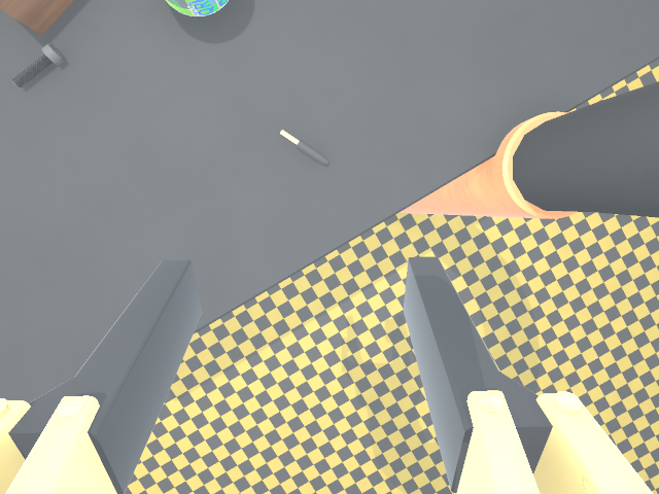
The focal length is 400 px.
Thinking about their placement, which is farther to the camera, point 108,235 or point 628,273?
point 628,273

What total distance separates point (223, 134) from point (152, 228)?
0.10 meters

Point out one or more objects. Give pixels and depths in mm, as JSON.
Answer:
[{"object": "bolt", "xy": [39, 65], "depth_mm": 330}, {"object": "plug", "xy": [307, 148], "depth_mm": 345}]

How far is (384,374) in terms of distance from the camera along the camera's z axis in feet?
3.29

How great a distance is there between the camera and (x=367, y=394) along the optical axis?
1.01 metres

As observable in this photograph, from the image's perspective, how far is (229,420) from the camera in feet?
3.29

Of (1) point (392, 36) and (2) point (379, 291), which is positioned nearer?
(1) point (392, 36)

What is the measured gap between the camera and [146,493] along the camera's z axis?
3.335 feet

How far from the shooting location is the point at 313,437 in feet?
3.33

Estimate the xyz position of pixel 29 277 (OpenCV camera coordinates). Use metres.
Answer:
(-0.266, 0.027, 0.356)

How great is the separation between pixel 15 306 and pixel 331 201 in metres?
0.30

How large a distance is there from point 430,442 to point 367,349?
29.5 centimetres

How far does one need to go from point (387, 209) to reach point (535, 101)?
6.32 inches

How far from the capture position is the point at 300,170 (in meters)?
0.35

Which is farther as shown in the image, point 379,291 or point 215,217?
point 379,291

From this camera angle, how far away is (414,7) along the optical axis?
34.4 cm

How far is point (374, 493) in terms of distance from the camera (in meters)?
1.03

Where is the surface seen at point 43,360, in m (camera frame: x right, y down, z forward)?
(-0.258, 0.103, 0.364)
